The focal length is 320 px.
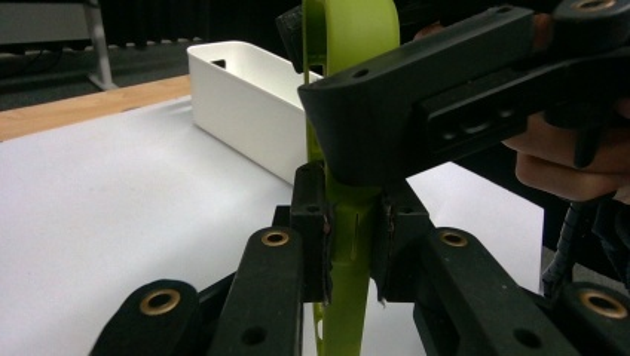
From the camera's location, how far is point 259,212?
315mm

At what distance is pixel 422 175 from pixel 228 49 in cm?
30.2

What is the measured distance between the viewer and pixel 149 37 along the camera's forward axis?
6.996ft

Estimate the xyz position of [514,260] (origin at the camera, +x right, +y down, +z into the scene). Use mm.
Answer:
(216, 88, 347)

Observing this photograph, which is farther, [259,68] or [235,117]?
[259,68]

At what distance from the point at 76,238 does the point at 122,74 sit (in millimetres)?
1922

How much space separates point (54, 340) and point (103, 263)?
5.7 centimetres

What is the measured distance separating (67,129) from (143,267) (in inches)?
8.54

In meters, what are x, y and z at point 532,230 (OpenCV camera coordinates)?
(0.269, 0.064, 0.397)

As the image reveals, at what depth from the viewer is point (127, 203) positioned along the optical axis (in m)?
0.29

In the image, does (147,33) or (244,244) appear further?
(147,33)

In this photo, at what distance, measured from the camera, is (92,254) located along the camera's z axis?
0.797ft

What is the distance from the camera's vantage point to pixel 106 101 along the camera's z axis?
0.45 metres

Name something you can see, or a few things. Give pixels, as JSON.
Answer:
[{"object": "case", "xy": [349, 45]}]

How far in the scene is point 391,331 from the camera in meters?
0.25

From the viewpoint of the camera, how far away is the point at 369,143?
0.200 ft

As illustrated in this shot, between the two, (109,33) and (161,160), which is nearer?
(161,160)

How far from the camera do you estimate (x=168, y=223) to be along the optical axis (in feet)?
0.92
